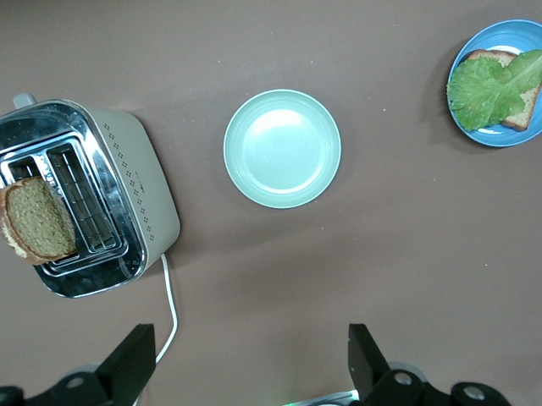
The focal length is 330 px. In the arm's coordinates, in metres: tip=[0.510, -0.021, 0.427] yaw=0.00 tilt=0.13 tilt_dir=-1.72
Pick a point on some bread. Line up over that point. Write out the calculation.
Bread: at (36, 226)
Where the gripper would land: (272, 189)
Error right in the picture ~ -0.284 m
Error up in the picture ~ -0.009 m
Picture right, in the arm's axes = (cos(yaw), sin(yaw)) = (cos(0.00), sin(0.00)) = (1.000, 0.000)
Picture up, in the arm's axes = (-sin(yaw), cos(yaw)) = (0.000, 1.000)
Move = error right * picture right + error up * picture up = -0.284 * (1.000, 0.000) + (-0.009) * (0.000, 1.000) = (-0.284, -0.009) m
Goal = tip + move = (0.510, -0.021) + (-0.284, -0.009) = (0.226, -0.030) m
Length of the move = sqrt((-0.284)**2 + (-0.009)**2) = 0.284 m
Lined up before the move (within 0.02 m)? 0.284 >= 0.02, so no
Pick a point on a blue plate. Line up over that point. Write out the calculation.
Blue plate: at (281, 139)
Where the gripper would land: (272, 189)
Error right in the picture ~ 0.017 m
Error up in the picture ~ 0.086 m
Picture right, in the arm's axes = (cos(yaw), sin(yaw)) = (cos(0.00), sin(0.00)) = (1.000, 0.000)
Picture up, in the arm's axes = (-sin(yaw), cos(yaw)) = (0.000, 1.000)
Move = error right * picture right + error up * picture up = 0.017 * (1.000, 0.000) + 0.086 * (0.000, 1.000) = (0.017, 0.086) m
Goal = tip + move = (0.510, -0.021) + (0.017, 0.086) = (0.527, 0.065) m
Length of the move = sqrt(0.017**2 + 0.086**2) = 0.088 m
Lined up before the move (within 0.02 m)? 0.088 >= 0.02, so no
